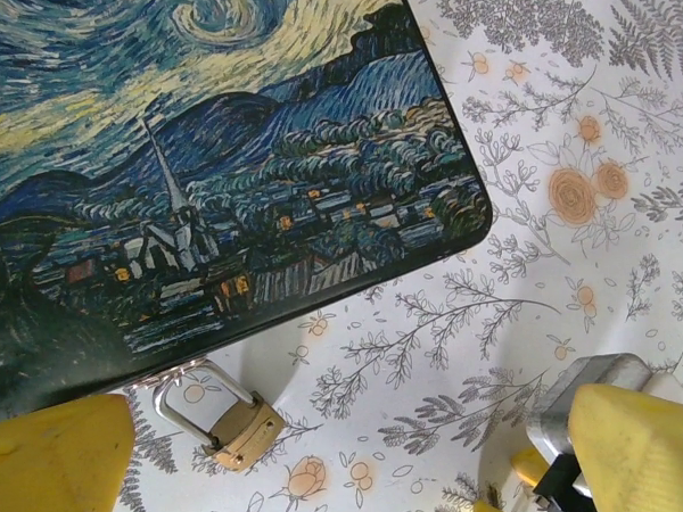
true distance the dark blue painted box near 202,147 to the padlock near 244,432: 11.3cm
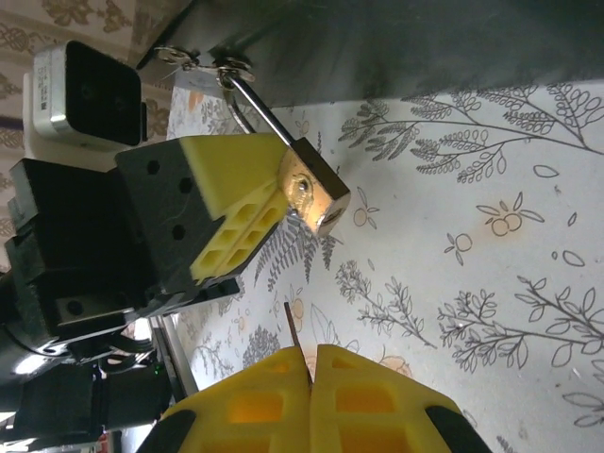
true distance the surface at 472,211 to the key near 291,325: 11.4cm
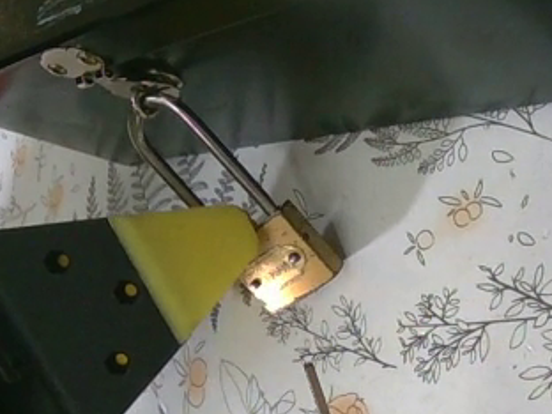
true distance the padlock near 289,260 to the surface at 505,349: 6.8cm
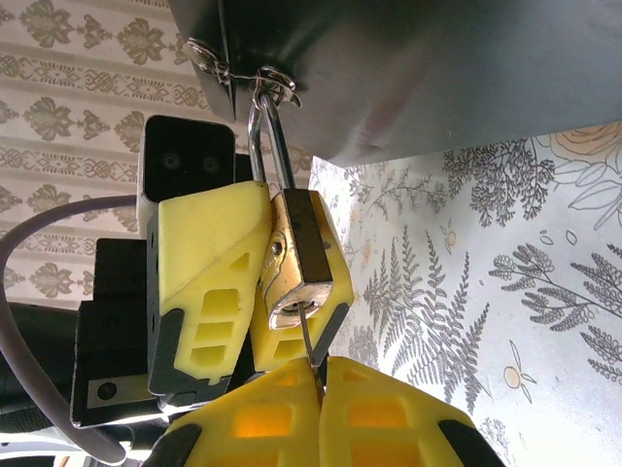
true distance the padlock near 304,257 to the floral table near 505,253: 10.7cm
